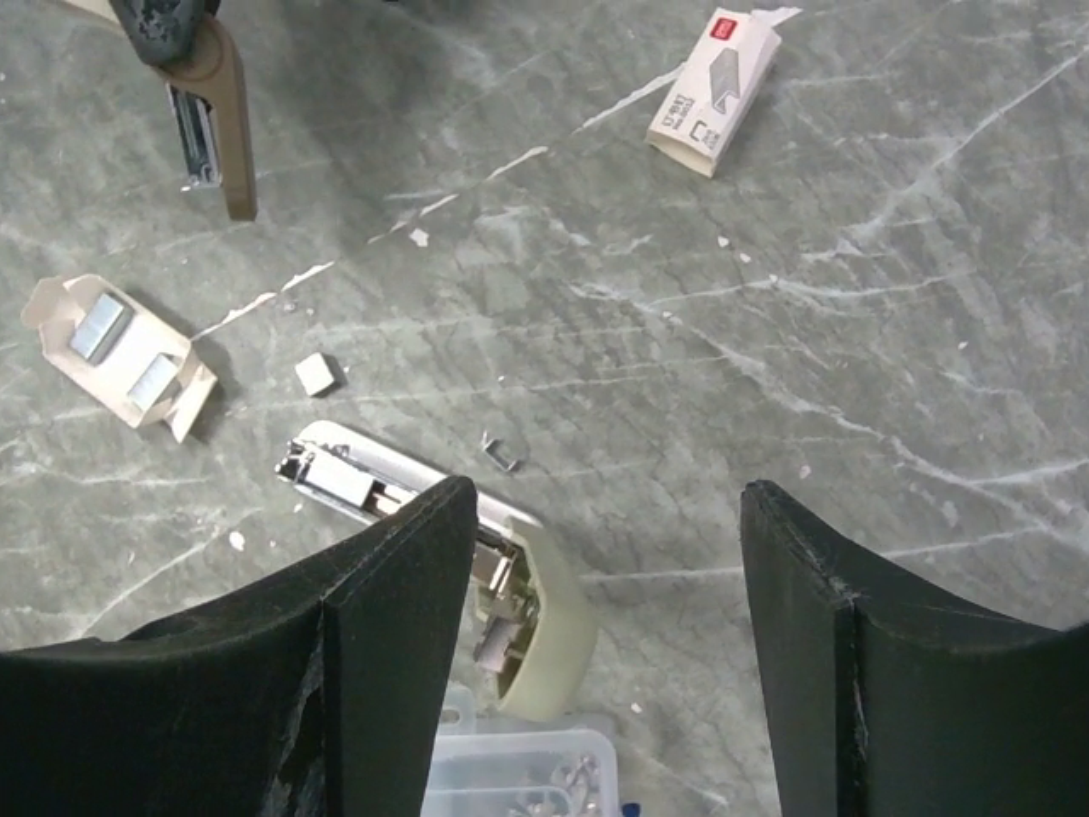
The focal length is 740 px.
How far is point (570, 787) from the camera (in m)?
0.256
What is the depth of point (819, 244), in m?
0.283
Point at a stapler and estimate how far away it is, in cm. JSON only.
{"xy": [184, 46], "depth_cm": 22.6}
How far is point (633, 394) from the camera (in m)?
0.285
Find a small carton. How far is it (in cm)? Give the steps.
Pixel: (720, 80)
Edge pixels: (682, 69), (749, 106)
Size in pixels = sqrt((749 - 682)**2 + (106 - 69)**2) = 77 px
Real size ~ 2.8 cm
Distance from the camera = focal length * real size / size in pixels = 740 * 2.8 / 77 = 26.9 cm
